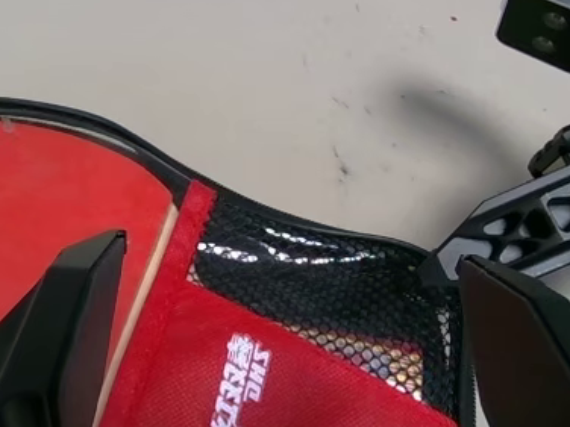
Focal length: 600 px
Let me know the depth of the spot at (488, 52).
Approx. 37.0 centimeters
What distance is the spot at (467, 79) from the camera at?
Approx. 35.1 centimeters
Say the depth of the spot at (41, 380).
Approx. 7.6 centimeters
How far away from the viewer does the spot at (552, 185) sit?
Approx. 20.3 centimeters
